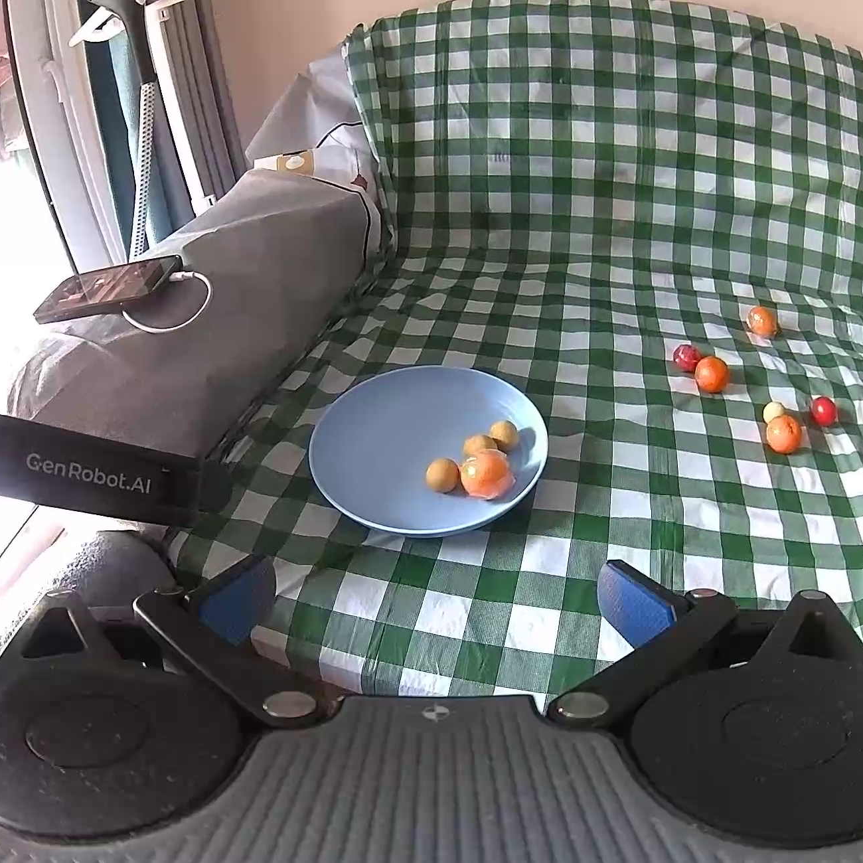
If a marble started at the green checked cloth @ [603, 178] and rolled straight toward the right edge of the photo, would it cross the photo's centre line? no
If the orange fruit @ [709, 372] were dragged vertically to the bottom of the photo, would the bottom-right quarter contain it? yes
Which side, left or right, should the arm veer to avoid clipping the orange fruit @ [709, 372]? left
